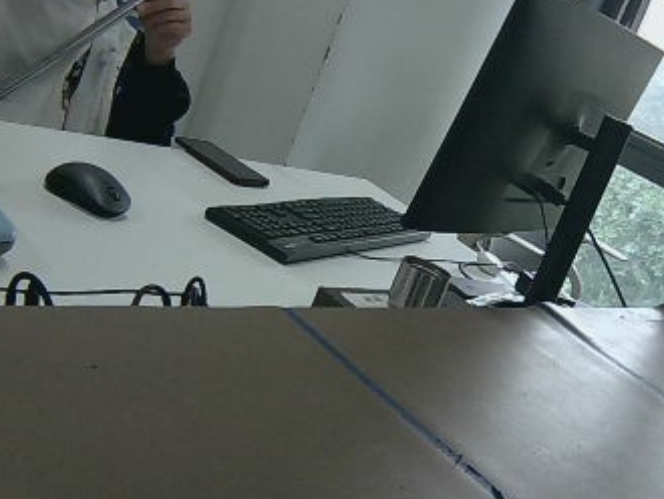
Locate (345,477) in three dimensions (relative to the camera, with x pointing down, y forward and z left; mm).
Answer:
(145, 595, -8)

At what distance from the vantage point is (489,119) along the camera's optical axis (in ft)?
3.506

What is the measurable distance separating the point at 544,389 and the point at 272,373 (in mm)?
298

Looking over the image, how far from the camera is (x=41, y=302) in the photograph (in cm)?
72.7

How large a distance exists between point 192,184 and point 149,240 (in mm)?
273

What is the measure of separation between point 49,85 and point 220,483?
4.021 ft

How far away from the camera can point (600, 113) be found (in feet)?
4.213

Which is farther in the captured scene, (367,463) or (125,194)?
(125,194)

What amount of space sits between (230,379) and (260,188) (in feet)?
2.840

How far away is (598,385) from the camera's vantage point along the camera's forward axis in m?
0.929

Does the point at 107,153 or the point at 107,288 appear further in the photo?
the point at 107,153

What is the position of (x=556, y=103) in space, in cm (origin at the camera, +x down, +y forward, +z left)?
(-18.6, 117.1, -28.5)

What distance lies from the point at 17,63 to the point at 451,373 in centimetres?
106.5

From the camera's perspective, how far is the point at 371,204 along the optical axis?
1.610 m

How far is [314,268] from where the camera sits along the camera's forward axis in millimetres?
1256

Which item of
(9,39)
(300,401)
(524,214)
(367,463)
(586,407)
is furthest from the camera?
(9,39)

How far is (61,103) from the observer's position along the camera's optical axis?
1.629 metres

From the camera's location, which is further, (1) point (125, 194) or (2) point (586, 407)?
(1) point (125, 194)

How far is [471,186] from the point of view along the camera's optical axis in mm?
1124

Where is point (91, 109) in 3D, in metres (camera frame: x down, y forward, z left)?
(-0.235, 1.651, 0.401)

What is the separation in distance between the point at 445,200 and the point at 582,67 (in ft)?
0.865

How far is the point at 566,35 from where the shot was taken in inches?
43.05

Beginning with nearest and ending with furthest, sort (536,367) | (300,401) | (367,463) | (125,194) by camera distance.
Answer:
(367,463), (300,401), (536,367), (125,194)
